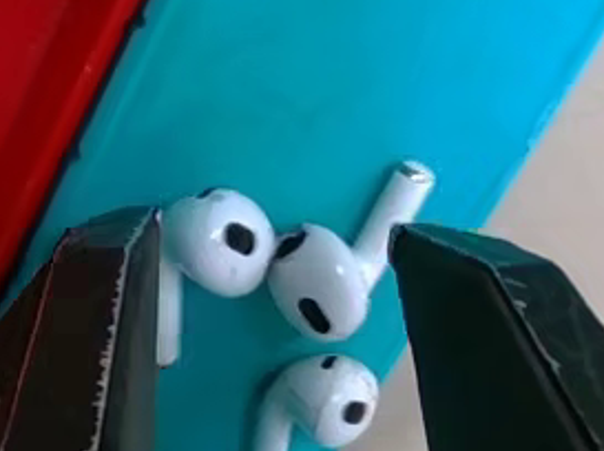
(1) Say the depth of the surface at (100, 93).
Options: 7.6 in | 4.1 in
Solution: 4.1 in
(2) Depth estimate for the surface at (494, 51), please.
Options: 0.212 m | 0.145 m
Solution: 0.145 m
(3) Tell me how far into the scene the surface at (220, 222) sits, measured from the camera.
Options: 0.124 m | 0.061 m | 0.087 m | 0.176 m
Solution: 0.124 m
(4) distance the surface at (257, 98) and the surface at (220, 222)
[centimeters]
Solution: 2.0 cm.
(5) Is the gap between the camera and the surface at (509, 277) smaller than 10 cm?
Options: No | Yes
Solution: Yes
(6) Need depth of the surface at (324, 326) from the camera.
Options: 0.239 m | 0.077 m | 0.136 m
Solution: 0.136 m
